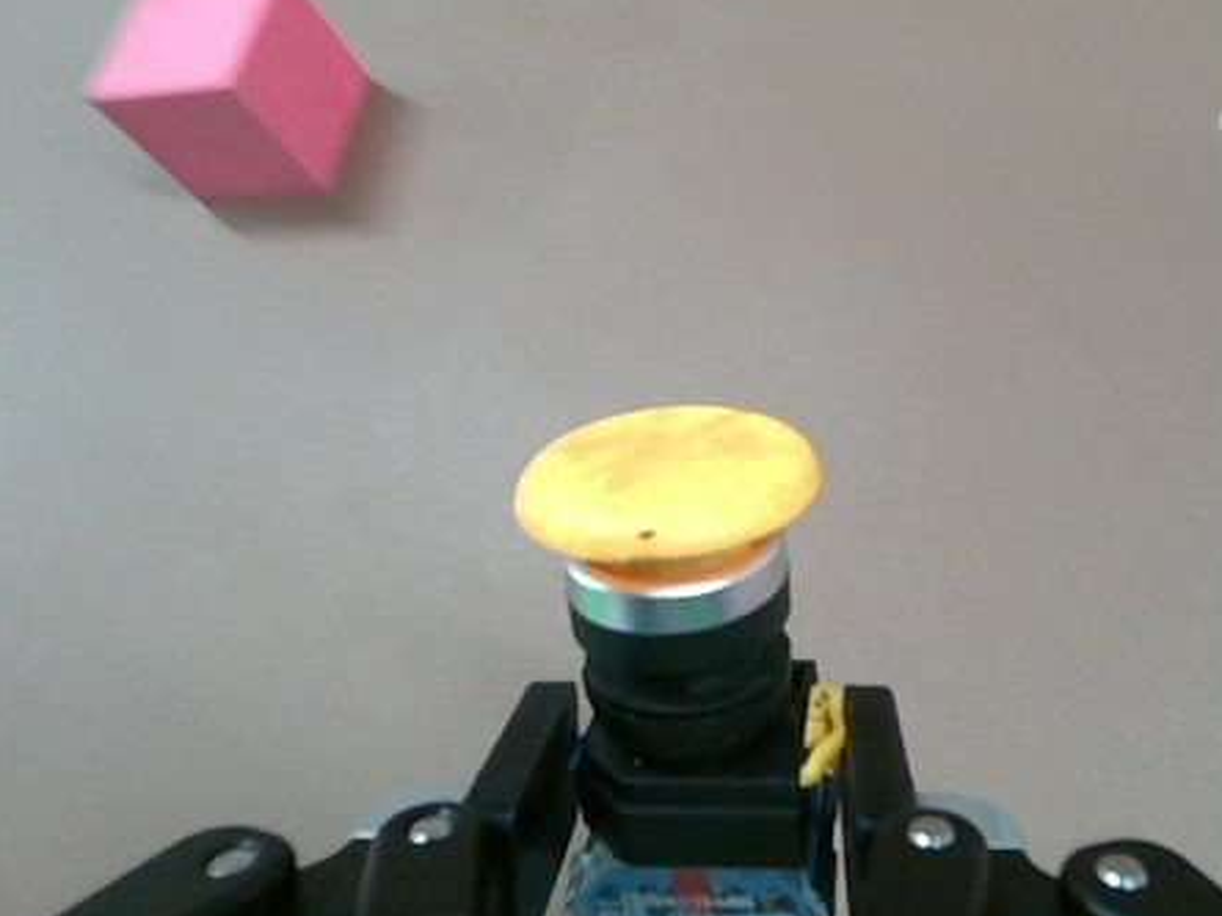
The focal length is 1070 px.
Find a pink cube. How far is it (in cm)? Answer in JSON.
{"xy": [230, 84], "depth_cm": 35.4}
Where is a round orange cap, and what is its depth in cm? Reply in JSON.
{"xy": [666, 486], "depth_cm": 12.8}
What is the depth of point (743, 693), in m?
0.134
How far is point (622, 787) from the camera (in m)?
0.136
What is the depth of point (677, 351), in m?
0.335
